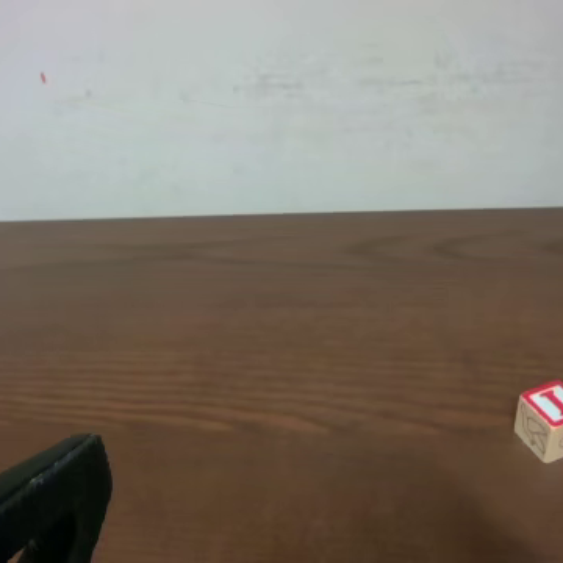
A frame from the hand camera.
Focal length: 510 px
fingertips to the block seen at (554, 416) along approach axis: 15 cm
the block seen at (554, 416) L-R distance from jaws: right by 12 cm
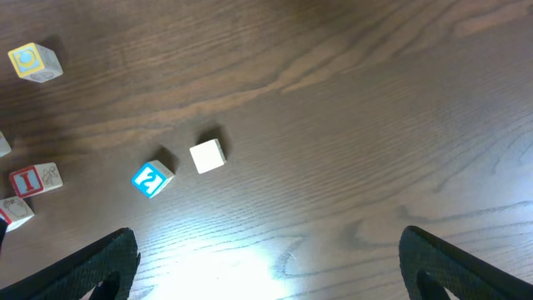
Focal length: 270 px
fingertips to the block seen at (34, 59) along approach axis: 23 cm
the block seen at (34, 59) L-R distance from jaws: left by 25 cm
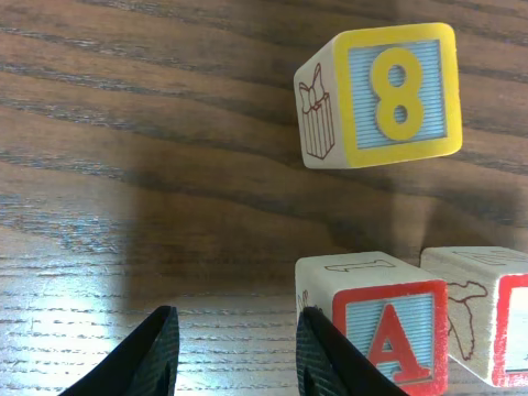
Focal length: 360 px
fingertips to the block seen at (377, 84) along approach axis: 1 cm
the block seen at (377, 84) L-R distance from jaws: right by 3 cm
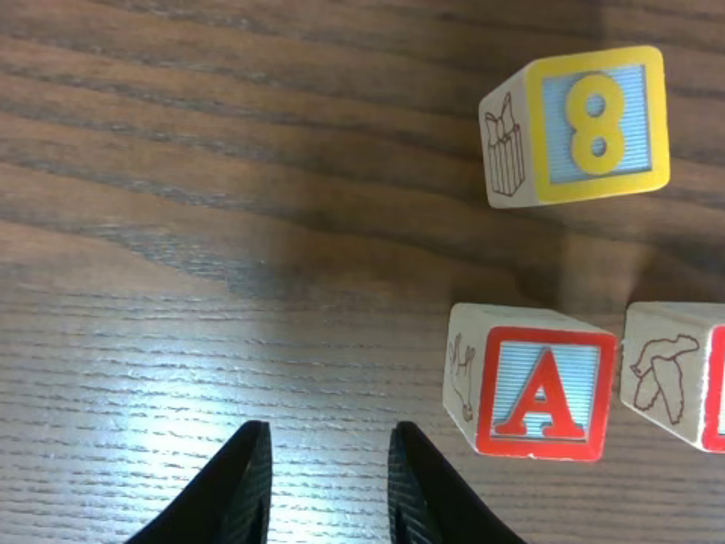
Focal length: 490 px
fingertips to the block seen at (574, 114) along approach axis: 4 cm
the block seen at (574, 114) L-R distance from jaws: right by 5 cm
